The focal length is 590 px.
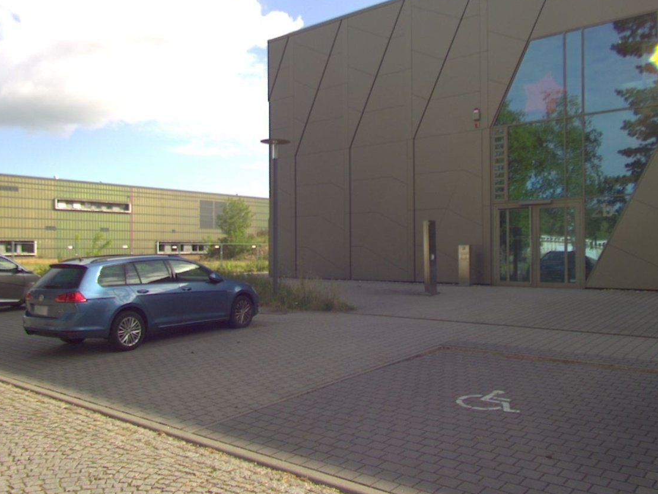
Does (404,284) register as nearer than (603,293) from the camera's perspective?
No

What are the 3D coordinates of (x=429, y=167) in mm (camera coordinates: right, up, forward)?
(3421, 2635, 20356)

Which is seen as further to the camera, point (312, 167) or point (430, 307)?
point (312, 167)

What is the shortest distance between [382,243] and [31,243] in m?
60.8

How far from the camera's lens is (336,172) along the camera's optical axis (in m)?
22.8

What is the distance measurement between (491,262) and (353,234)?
212 inches

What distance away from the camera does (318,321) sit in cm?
1182

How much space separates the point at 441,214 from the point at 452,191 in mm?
843

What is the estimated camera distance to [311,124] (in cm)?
2357

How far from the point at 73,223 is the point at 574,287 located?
69087mm

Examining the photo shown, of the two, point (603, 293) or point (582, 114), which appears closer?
point (603, 293)

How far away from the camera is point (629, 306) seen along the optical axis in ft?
42.6

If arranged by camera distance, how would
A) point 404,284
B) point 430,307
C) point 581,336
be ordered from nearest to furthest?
point 581,336 < point 430,307 < point 404,284

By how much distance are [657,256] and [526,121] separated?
5.28 metres

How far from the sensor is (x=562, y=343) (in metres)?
9.01

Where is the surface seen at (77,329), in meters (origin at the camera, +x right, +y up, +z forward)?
(-3.73, -1.18, 8.60)

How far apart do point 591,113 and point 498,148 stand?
2.79 metres

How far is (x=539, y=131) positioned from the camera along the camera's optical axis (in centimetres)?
4310

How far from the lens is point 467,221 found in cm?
1950

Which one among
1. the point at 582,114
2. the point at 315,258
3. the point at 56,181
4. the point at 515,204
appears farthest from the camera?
the point at 56,181

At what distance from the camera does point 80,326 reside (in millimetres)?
8626

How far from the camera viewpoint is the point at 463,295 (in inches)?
638

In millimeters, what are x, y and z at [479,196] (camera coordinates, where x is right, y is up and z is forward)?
(4812, 1588, 19278)
